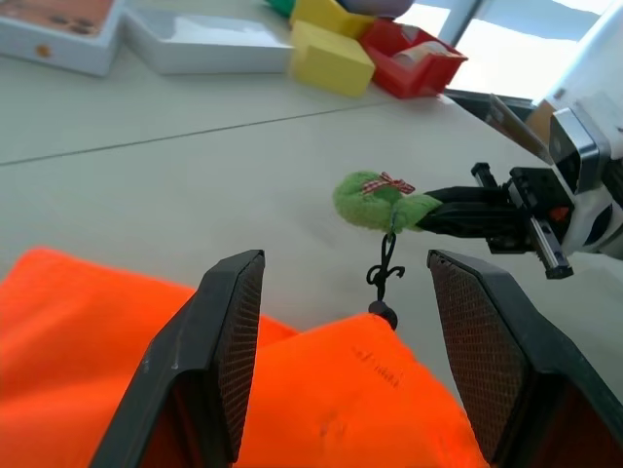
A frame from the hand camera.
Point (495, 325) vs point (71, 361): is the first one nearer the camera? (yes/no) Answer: Yes.
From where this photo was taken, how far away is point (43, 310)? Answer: Around 15.2 cm.
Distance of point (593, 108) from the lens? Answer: Around 22.6 cm.
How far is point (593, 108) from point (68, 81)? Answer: Around 38.4 cm.
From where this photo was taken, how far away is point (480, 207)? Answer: Around 26.0 cm.
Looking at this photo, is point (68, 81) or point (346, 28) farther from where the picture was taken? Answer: Point (346, 28).
